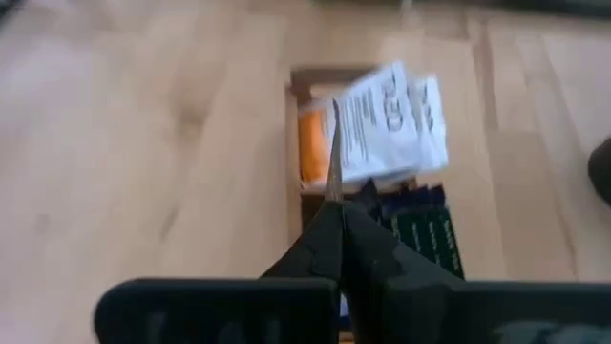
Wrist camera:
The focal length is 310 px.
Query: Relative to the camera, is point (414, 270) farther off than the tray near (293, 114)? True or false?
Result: False
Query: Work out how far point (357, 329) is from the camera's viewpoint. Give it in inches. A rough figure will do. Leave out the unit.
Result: 3
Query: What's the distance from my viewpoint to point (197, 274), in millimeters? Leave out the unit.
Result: 206
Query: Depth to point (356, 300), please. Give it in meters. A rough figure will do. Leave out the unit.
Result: 0.08
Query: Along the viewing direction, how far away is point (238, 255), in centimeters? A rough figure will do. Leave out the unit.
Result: 21
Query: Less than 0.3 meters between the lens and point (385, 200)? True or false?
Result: True
